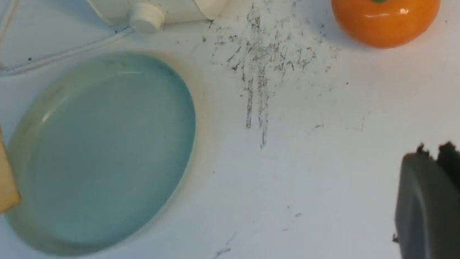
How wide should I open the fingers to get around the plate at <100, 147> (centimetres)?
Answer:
18.9
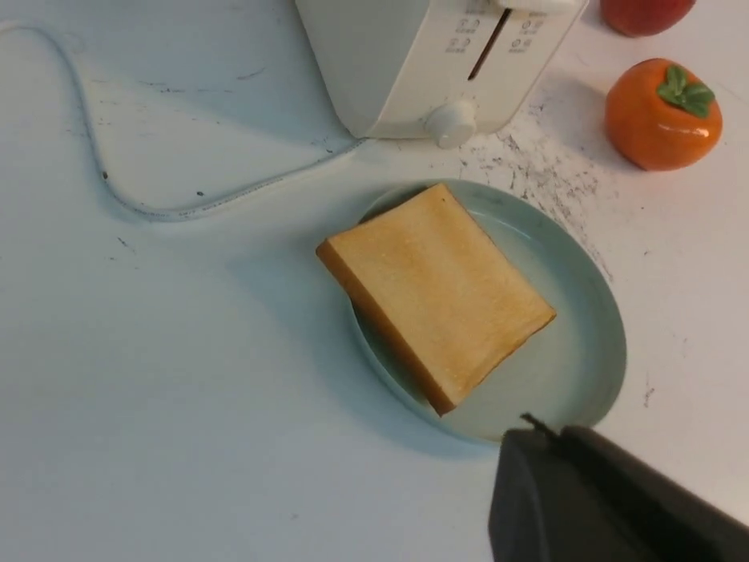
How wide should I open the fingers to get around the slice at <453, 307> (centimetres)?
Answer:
11.0
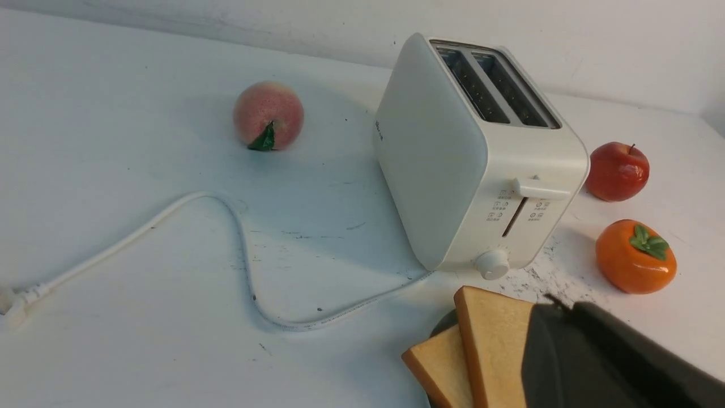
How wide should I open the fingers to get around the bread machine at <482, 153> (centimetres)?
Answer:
24.7
